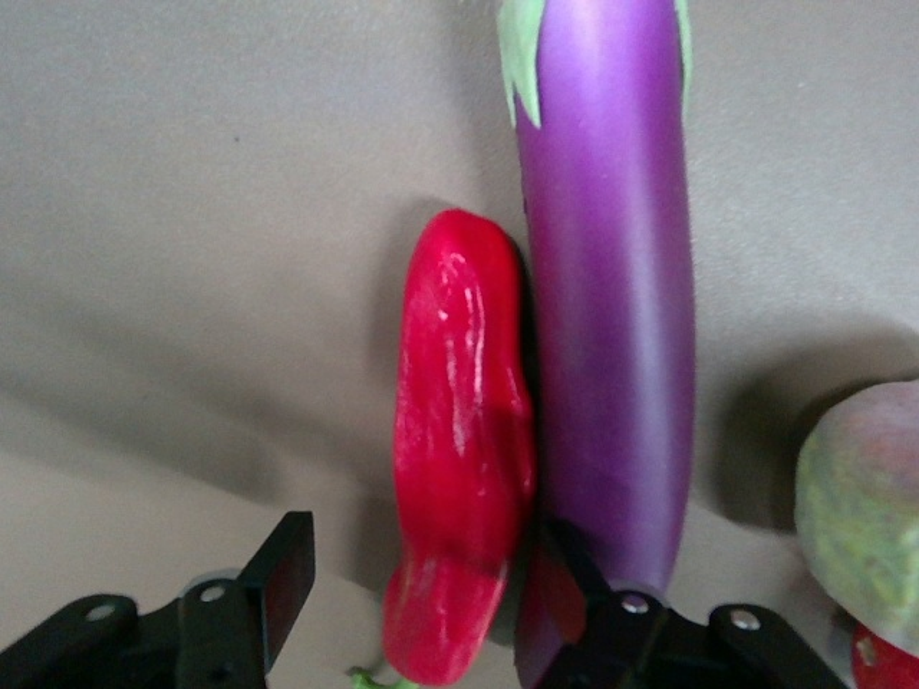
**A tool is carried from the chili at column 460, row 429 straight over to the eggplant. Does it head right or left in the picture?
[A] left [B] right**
B

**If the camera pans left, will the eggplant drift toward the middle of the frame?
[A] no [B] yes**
A

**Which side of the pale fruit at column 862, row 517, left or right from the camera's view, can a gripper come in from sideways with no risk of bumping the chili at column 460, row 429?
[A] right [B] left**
A

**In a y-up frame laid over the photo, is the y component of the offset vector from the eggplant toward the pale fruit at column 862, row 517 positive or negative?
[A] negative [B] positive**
A

